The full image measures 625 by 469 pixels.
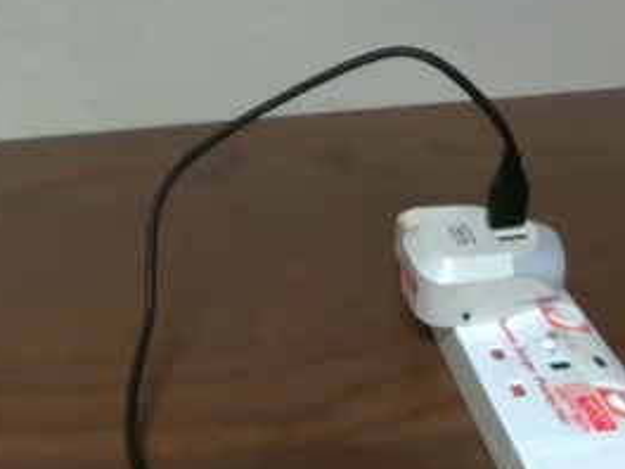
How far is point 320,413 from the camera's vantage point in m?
0.33

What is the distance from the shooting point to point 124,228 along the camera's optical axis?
46.6 centimetres

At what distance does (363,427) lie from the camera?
32.5 cm

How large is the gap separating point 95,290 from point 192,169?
14.4cm

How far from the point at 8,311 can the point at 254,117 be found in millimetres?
249

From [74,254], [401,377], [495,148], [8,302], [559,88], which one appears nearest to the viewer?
[401,377]

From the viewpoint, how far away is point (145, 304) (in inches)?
15.48

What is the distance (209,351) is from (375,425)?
90 millimetres

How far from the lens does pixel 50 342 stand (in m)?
0.38

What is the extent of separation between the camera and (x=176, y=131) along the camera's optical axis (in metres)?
0.58

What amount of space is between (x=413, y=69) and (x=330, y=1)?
0.09 metres

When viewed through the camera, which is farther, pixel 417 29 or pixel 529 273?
pixel 417 29

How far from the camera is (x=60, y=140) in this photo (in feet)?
1.89

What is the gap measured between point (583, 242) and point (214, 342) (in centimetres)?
21.4

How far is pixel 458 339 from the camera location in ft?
1.12

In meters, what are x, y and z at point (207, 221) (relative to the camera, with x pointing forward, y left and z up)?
(0.470, 0.066, 0.008)

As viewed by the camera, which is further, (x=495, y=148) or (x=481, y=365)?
(x=495, y=148)

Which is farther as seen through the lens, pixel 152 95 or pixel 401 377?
pixel 152 95

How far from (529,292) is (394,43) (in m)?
0.29

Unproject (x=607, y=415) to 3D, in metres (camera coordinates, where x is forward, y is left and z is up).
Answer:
(0.294, -0.108, -0.067)

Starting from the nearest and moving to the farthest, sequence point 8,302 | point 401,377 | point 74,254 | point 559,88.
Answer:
point 401,377
point 8,302
point 74,254
point 559,88

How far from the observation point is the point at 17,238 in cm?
45.8

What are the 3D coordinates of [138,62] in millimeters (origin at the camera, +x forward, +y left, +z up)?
(564, 130, 128)
